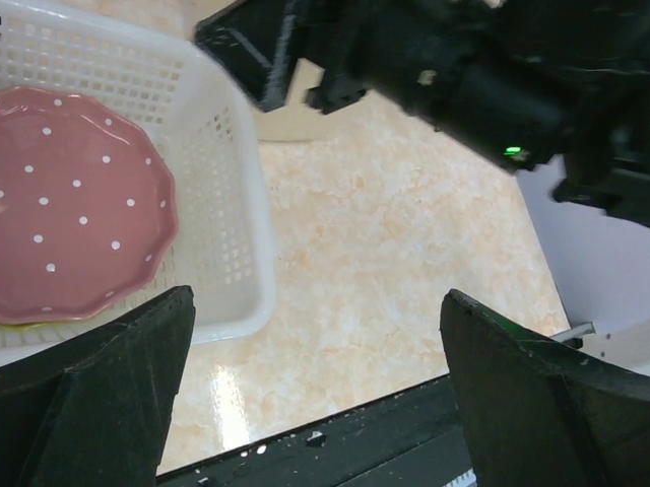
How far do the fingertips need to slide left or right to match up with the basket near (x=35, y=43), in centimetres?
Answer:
21.6 centimetres left.
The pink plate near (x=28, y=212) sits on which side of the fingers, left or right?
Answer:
Left.
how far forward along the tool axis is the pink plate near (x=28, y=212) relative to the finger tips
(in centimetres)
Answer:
About 15.6 centimetres.
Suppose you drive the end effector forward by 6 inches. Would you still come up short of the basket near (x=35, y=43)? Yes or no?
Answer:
Yes.
